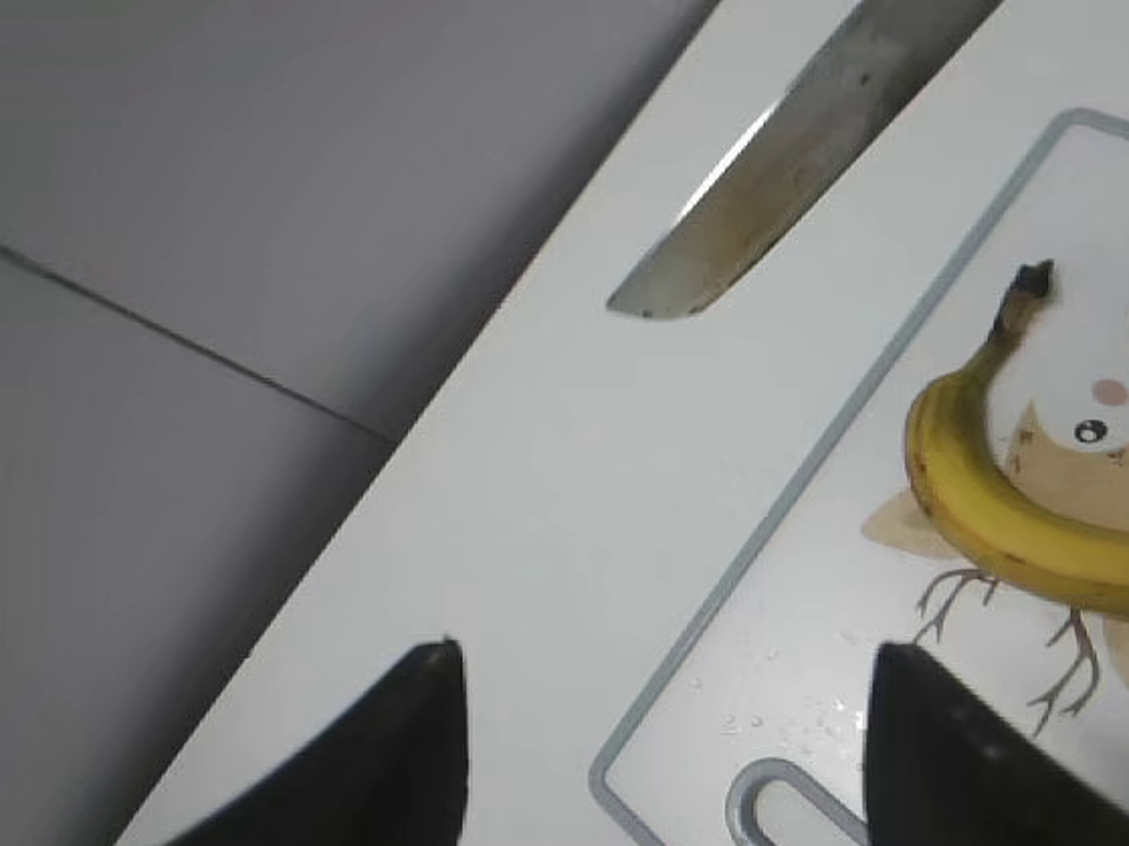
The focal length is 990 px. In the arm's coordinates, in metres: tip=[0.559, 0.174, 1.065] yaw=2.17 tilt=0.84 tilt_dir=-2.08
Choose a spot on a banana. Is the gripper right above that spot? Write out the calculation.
Banana: pixel (1075, 564)
Where the gripper would land: (1001, 804)
Gap right in the image ≈ 0.039 m
Gap up in the image ≈ 0.078 m
Image right, in the arm's axes = (cos(yaw), sin(yaw)) = (cos(2.17), sin(2.17)) = (-0.564, 0.826)
Image up, in the arm's axes = (-sin(yaw), cos(yaw)) = (-0.826, -0.564)
Move = gap right × image right + gap up × image up = 0.039 × (-0.564, 0.826) + 0.078 × (-0.826, -0.564) = (-0.086, -0.012) m
New position = tip + move = (0.559, 0.174) + (-0.086, -0.012) = (0.473, 0.162) m
Distance to move = √((-0.086)² + (-0.012)²) = 0.087 m
Lined up (within 0.02 m)? 0.087 ≥ 0.02, so no
